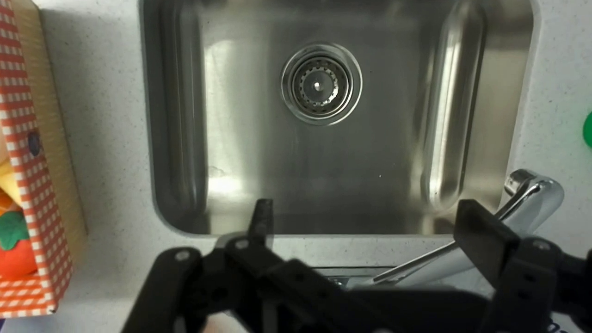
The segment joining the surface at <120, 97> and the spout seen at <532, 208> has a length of 354 mm.
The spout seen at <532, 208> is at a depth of 229 mm.
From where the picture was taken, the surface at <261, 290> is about 96 mm away.
